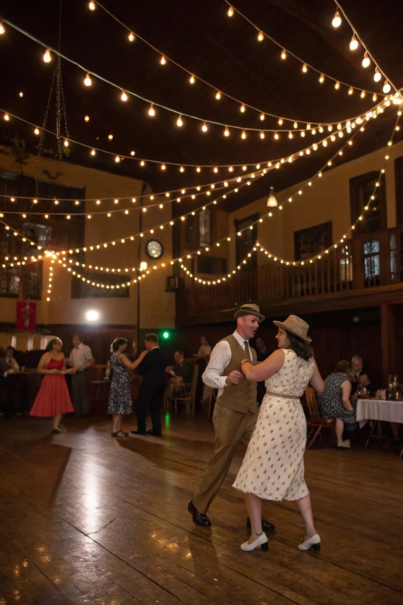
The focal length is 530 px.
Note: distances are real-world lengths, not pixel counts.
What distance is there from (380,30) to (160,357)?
597 centimetres

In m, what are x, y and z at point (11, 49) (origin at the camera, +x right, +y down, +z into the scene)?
(-3.73, -4.95, 10.32)

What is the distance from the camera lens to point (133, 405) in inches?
492

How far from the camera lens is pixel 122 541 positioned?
3.46m

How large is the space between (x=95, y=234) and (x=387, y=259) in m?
7.76

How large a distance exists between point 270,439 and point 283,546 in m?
0.77

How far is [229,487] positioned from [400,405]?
9.66 feet

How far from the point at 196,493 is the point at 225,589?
1.08 meters

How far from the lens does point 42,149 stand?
1256 cm

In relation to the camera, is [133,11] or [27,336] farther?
[27,336]

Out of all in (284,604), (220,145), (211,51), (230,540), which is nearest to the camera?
(284,604)

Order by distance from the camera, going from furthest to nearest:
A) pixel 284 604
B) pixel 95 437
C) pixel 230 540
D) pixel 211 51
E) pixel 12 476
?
pixel 211 51
pixel 95 437
pixel 12 476
pixel 230 540
pixel 284 604

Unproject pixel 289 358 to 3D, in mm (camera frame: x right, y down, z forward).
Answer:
(536, 343, 3221)

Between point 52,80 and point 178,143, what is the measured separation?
139 inches

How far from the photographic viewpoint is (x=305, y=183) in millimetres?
12688

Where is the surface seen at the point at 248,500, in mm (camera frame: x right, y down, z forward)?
(290, 1221, 3248)

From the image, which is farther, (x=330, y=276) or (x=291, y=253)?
(x=291, y=253)

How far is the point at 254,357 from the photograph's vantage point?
3.90 metres

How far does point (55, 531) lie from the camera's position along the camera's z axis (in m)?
3.67

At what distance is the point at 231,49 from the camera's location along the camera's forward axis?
9.39 metres

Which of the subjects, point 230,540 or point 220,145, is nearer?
point 230,540

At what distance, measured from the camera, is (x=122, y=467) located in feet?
19.2

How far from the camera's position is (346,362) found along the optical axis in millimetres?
7633
